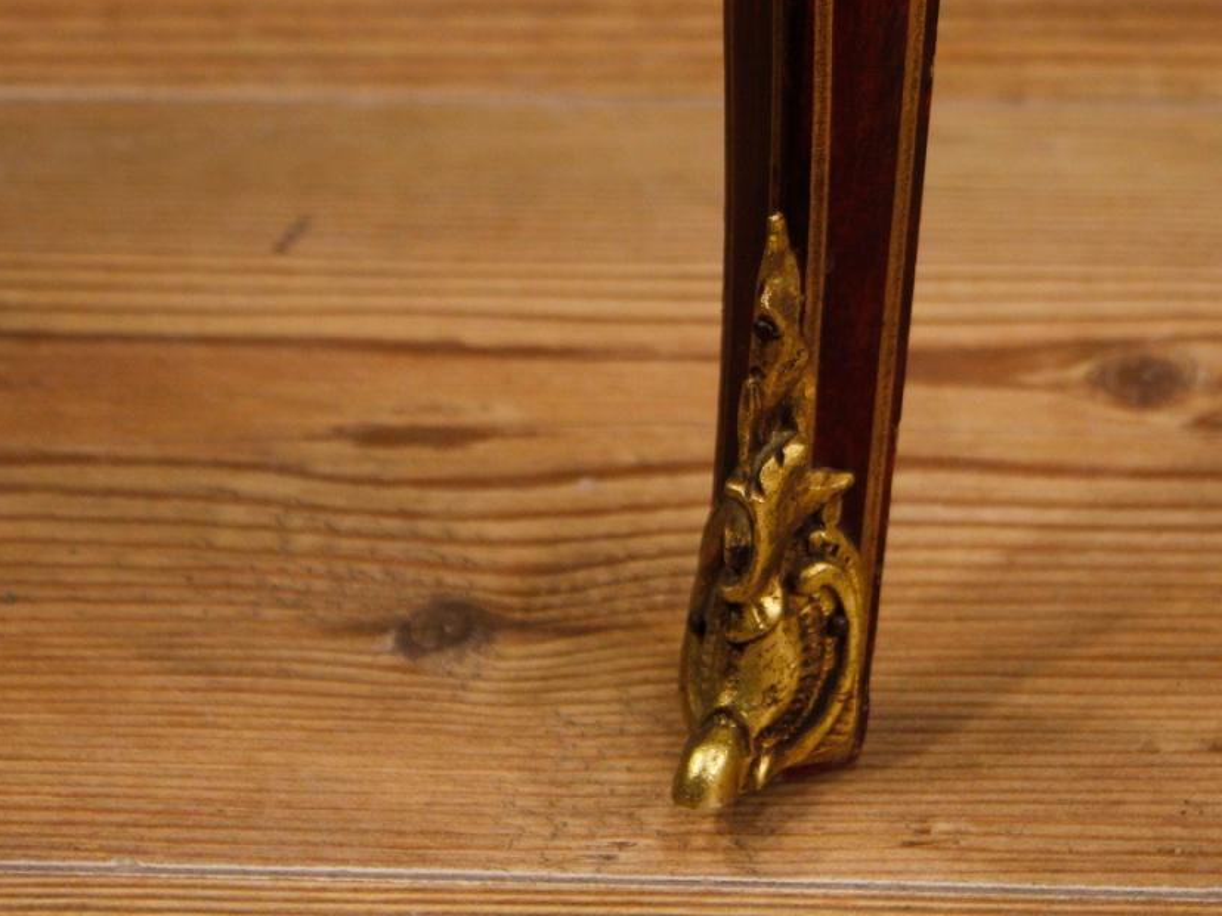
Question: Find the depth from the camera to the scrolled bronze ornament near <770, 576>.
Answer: 68.1 cm.

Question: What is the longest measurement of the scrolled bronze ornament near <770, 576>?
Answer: 10.0 cm.

